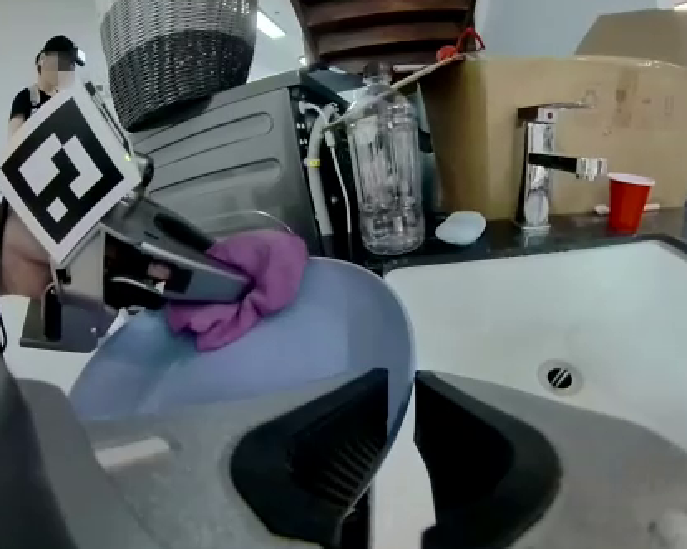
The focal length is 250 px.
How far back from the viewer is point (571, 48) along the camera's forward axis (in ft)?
1.607

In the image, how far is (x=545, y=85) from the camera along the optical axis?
212 mm

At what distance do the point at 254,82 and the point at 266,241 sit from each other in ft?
1.335

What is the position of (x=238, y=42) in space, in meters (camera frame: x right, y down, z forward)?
(-0.270, -0.505, 0.434)

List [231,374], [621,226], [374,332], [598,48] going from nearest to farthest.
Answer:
[374,332], [231,374], [621,226], [598,48]

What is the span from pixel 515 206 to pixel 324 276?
0.324 meters

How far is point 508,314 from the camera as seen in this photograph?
27.9cm

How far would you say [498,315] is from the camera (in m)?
0.282

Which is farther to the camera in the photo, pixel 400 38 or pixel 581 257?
pixel 400 38

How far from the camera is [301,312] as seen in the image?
209 mm

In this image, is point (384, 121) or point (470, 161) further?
point (470, 161)

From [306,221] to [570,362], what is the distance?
543 mm

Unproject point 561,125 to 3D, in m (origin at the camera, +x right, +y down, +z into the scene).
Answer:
(0.300, -0.213, 0.232)

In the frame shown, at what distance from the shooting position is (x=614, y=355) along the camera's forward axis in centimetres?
21.1

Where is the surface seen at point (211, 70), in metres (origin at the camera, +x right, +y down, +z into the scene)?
(-0.299, -0.407, 0.419)

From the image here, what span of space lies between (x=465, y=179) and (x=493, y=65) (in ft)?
0.675

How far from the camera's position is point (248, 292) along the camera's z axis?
0.222m

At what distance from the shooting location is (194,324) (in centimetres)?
19.5

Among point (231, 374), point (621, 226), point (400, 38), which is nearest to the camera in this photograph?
point (231, 374)

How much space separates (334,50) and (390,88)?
202.2 centimetres

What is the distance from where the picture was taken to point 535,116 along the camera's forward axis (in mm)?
218

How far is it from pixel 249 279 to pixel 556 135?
0.420m

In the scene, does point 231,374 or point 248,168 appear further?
point 248,168
